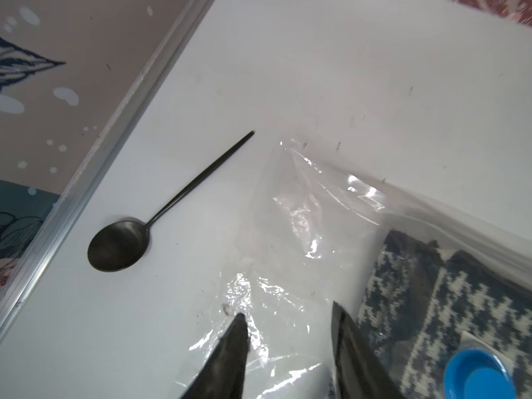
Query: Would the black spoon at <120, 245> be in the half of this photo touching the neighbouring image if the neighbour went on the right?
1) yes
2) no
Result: 2) no
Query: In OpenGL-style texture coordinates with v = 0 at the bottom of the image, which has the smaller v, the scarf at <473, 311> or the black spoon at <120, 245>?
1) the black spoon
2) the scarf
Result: 2) the scarf
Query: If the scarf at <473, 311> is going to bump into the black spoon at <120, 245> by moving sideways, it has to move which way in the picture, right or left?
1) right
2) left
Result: 2) left
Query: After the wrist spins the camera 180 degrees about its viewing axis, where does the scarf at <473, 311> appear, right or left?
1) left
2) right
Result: 1) left
